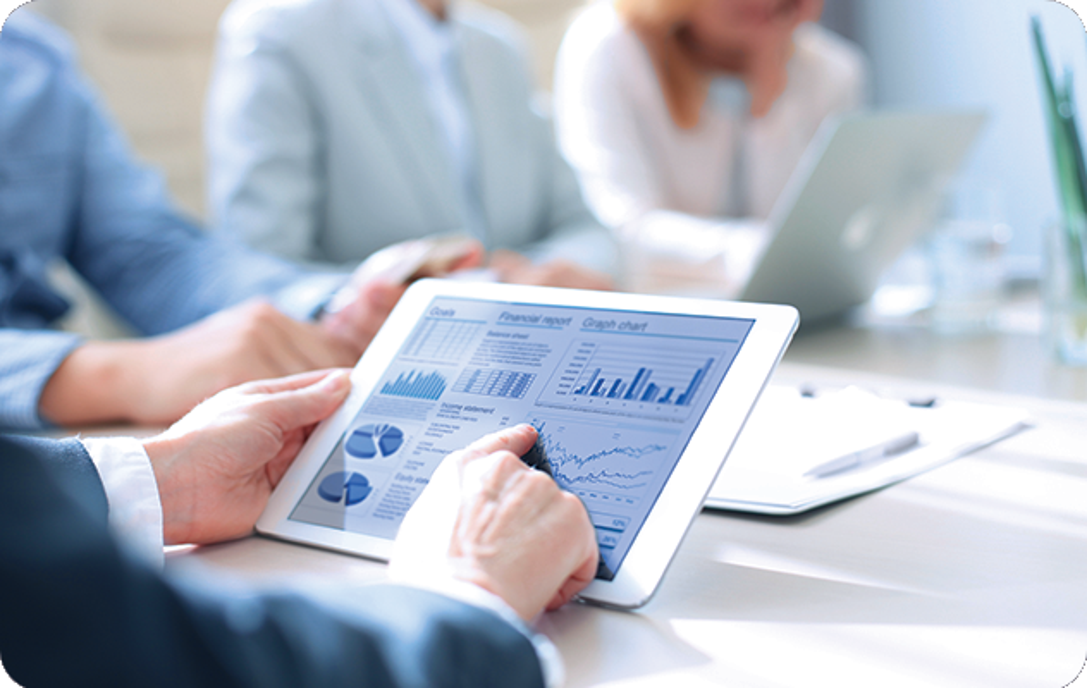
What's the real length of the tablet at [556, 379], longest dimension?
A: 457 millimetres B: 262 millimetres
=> B
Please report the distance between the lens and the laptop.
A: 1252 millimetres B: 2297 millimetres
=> A
